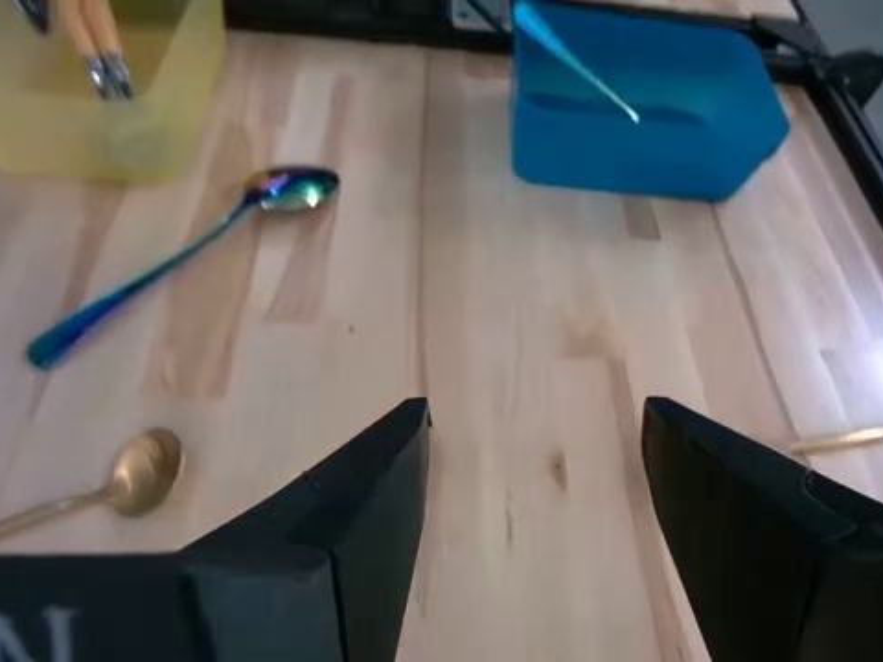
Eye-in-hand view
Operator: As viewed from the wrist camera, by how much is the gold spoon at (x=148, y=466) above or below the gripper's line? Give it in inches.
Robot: That's 4 in down, gripper frame.
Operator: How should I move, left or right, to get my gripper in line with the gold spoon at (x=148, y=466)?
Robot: I'm going with left.
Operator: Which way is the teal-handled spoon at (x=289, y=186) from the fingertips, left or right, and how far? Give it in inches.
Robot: 5 in left or so.
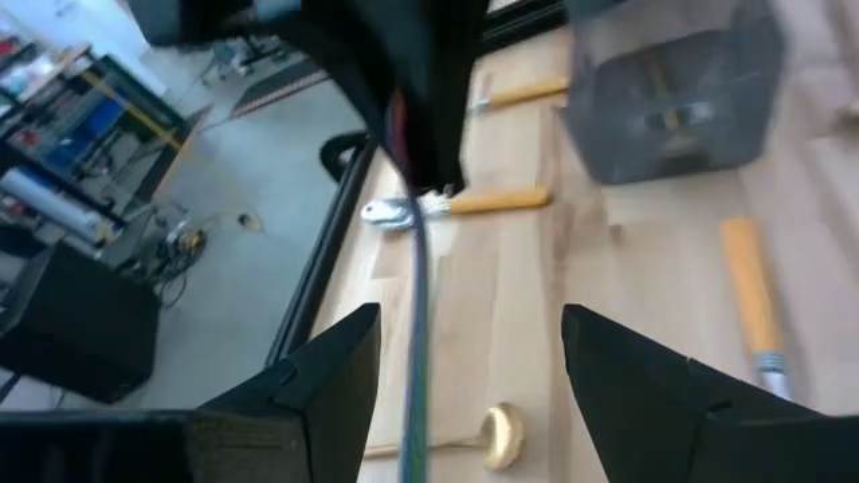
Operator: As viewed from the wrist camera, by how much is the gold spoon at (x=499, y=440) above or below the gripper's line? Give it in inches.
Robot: That's 6 in down, gripper frame.
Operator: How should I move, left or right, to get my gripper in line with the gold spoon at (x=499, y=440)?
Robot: I'm going with right.
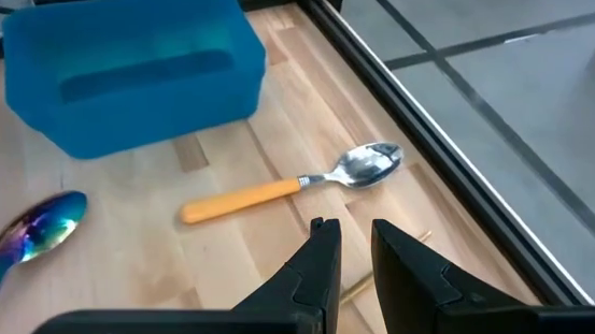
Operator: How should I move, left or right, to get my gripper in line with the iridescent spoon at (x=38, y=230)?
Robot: I'm going with left.
